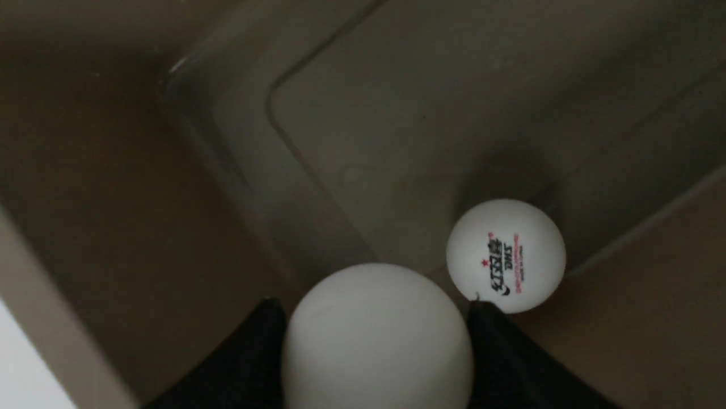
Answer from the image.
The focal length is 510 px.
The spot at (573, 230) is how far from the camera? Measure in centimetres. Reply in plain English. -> I'd say 20.7cm.
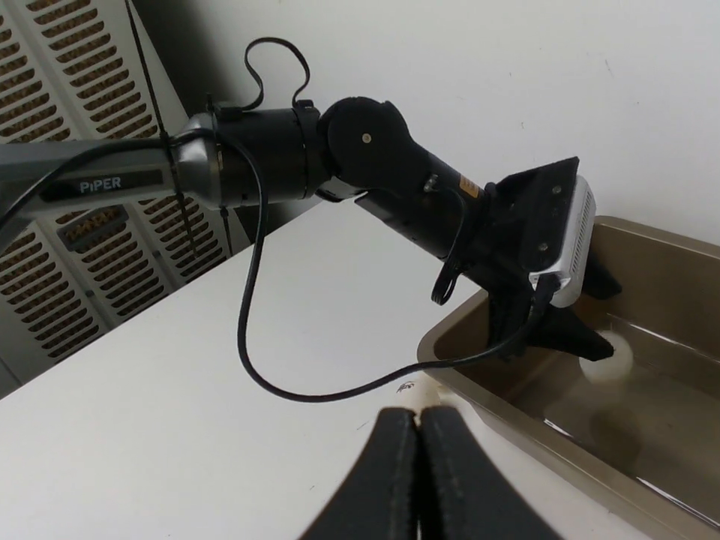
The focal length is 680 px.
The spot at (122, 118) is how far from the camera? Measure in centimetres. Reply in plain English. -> I'd say 118.1cm.
